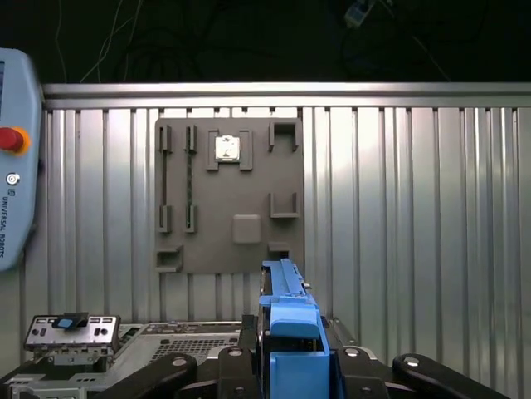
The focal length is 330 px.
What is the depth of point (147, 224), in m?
0.467
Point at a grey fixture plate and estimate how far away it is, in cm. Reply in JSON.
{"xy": [228, 194], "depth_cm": 46.2}
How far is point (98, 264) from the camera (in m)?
0.465
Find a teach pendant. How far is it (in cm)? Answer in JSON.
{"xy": [17, 149], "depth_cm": 42.0}
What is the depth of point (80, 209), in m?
0.464
